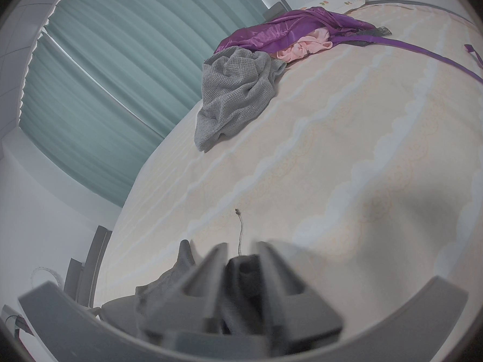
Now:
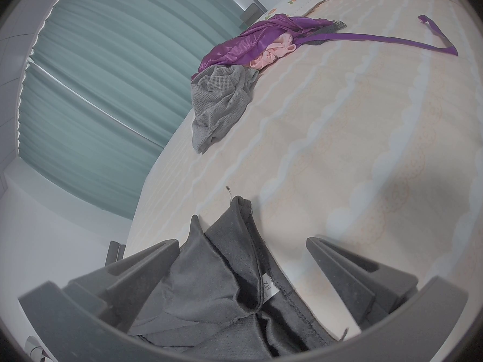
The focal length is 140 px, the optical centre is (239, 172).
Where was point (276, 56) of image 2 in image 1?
[308, 51]
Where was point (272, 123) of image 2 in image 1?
[314, 127]
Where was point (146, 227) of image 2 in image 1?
[132, 224]
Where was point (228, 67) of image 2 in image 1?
[252, 51]
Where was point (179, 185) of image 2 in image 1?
[172, 186]
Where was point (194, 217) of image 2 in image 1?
[185, 242]
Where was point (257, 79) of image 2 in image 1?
[284, 72]
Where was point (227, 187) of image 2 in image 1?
[237, 211]
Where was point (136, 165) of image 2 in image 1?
[135, 152]
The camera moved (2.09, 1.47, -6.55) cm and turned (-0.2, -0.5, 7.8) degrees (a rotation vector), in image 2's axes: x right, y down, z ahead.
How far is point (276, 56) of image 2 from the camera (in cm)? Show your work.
Same point in image 1: (308, 51)
Lens distortion: too large to triangulate
Depth ≈ 29.4 cm
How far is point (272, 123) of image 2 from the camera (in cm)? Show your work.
Same point in image 1: (314, 127)
Lens distortion: too large to triangulate
Depth ≈ 18.9 cm
